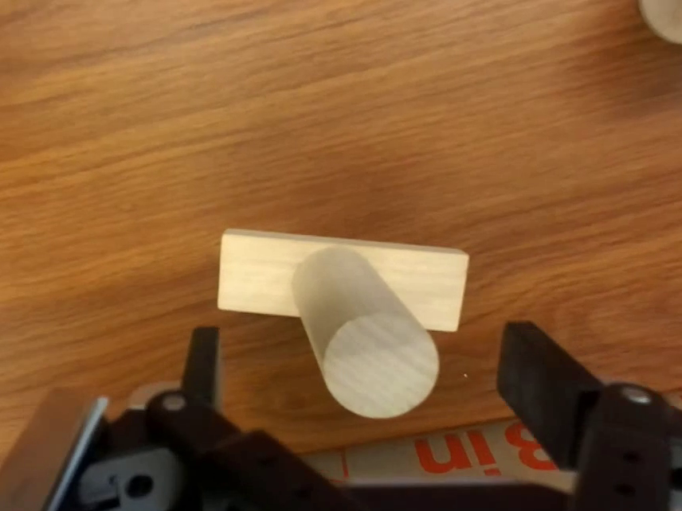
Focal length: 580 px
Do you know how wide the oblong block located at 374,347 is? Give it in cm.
3.0 cm
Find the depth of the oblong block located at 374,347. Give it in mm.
156 mm
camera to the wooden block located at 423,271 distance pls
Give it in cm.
21.0 cm
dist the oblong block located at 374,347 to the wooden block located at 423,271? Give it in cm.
6.4 cm
